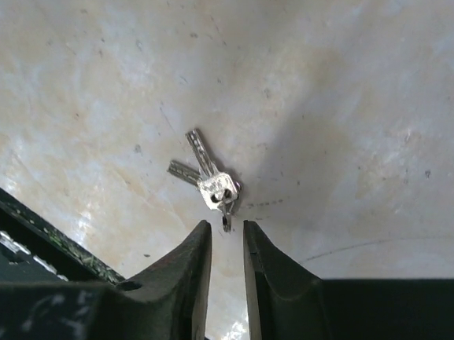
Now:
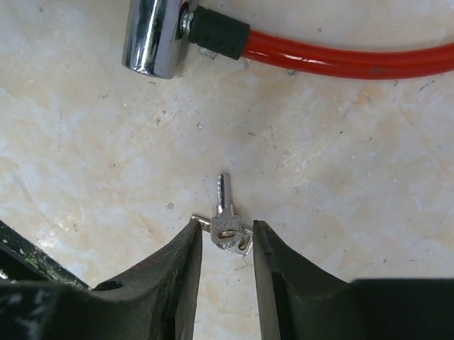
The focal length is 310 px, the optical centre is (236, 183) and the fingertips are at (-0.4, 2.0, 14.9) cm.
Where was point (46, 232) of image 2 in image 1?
[45, 201]
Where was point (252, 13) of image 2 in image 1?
out of view
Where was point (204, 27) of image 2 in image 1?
out of view
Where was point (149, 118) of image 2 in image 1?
[92, 52]
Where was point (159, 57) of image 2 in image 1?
out of view
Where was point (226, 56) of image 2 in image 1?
out of view
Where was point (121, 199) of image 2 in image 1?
[93, 151]
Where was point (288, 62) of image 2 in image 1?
out of view
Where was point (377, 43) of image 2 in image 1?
out of view
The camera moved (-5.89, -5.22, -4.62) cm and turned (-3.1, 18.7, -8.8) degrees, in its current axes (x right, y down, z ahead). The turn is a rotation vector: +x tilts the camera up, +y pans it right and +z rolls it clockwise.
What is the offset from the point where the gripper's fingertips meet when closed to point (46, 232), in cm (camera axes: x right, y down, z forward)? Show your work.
Same point in image 1: (45, 201)
Lens distortion: small
Corrected for the turn = (45, 201) rotated by (3.1, -18.7, 8.8) degrees = (-137, 138)
Disparity in x = -137 - 46 = -183 px
Pixels from centre = -137 - 236 = -373 px
Depth = (focal length × move right - pixels from centre × move ahead) / disparity = (310 × (-5.89) - (-373) × (-4.62)) / (-183) = (-1825.9 - 1723.26) / (-183) = -3549.16 / (-183) = 19.4 cm
Right of the camera ≈ -12.1 cm
Down from the camera ≈ 3.1 cm
Offset = (right, down, depth) - fingertips = (-12.1, 3.1, 19.4) - (-0.4, 2.0, 14.9) = (-11.7, 1.1, 4.5) cm
Would closing now pinch that exact spot? no
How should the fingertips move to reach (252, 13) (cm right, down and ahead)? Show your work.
Same point in image 1: out of view, so can't triangulate
Depth by eye ≈ 14.7 cm
Right of the camera = (x - centre x) × depth / focal length = (252 - 236) × 14.7 / 310 = 0.8 cm
Down from the camera = (y - centre y) × depth / focal length = (13 - 183) × 14.7 / 310 = -8.1 cm
Offset = (right, down, depth) - fingertips = (0.8, -8.1, 14.7) - (-0.4, 2.0, 14.9) = (1.2, -10.1, -0.2) cm
Would closing now pinch that exact spot? no
